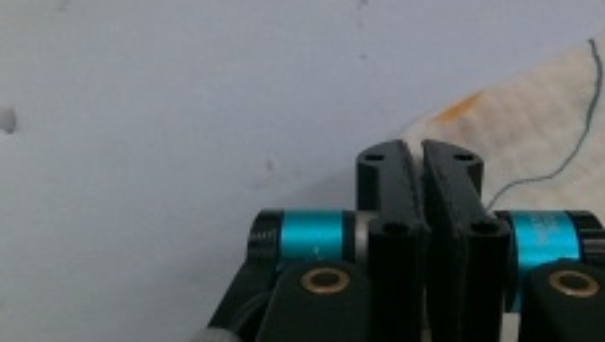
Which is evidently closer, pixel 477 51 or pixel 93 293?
pixel 93 293

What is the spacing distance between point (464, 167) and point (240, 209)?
0.047m

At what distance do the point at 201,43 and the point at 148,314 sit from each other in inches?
2.51

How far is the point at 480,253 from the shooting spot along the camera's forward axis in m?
0.074

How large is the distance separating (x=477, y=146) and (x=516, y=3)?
55 mm

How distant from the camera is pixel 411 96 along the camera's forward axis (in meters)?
0.130

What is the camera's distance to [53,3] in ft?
0.463

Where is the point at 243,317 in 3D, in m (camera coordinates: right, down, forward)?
(-0.007, 0.019, 0.074)

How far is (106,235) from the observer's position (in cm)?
11.3

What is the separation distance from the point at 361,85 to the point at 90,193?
62 mm

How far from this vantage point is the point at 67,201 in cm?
11.7

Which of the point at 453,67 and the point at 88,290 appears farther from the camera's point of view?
the point at 453,67

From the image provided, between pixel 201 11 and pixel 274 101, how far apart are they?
32mm

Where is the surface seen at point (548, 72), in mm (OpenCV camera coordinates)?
(60, -24, 135)

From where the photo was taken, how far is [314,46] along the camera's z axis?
0.137 meters

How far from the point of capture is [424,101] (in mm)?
130

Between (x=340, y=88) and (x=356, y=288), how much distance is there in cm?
7.1

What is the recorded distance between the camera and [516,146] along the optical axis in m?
0.123

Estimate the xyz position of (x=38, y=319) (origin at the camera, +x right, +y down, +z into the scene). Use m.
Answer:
(-0.046, 0.026, 0.105)

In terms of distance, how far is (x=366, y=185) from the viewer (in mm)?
93
